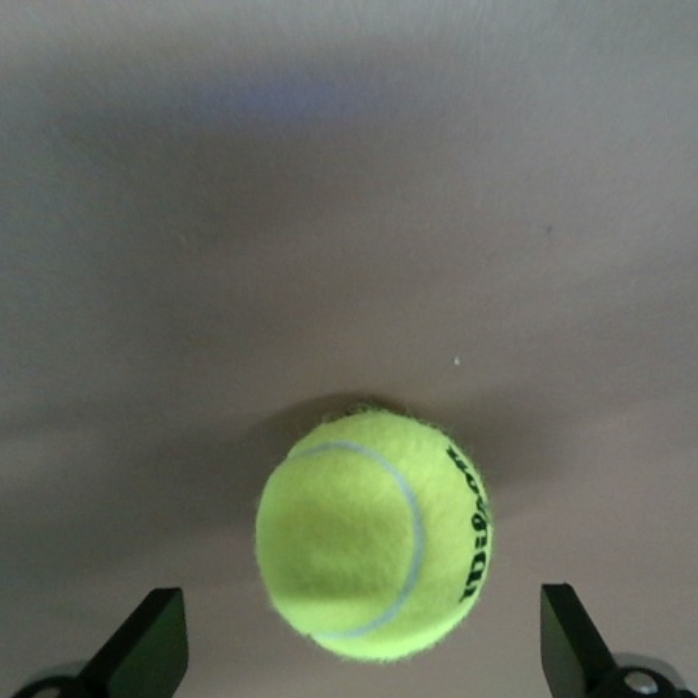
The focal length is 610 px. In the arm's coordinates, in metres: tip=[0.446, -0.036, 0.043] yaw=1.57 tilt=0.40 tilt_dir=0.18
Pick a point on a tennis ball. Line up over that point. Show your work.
Tennis ball: at (373, 533)
Spot straight below the gripper: (363, 597)
Error right in the image ≈ 0.004 m
Error up in the image ≈ 0.024 m
Image right, in the arm's axes = (cos(yaw), sin(yaw)) = (cos(1.57), sin(1.57)) = (0.001, 1.000)
Image up, in the arm's axes = (-sin(yaw), cos(yaw)) = (-1.000, 0.001)
Move = error right × image right + error up × image up = 0.004 × (0.001, 1.000) + 0.024 × (-1.000, 0.001) = (-0.024, 0.004) m
New position = tip + move = (0.446, -0.036) + (-0.024, 0.004) = (0.422, -0.032) m
Length of the move = √((-0.024)² + 0.004²) = 0.024 m
Lined up already (within 0.02 m)? 0.024 ≥ 0.02, so no
